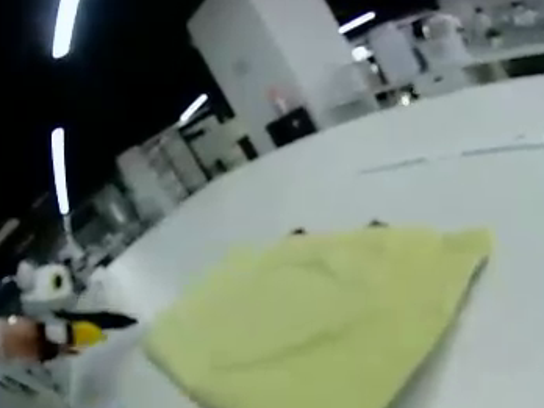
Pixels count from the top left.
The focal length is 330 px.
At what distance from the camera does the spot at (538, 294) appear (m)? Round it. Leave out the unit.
0.14

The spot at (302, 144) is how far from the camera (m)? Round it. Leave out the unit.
1.30

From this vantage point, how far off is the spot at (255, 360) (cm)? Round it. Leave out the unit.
23

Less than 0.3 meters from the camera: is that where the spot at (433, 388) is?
yes

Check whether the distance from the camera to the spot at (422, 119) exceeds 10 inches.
yes

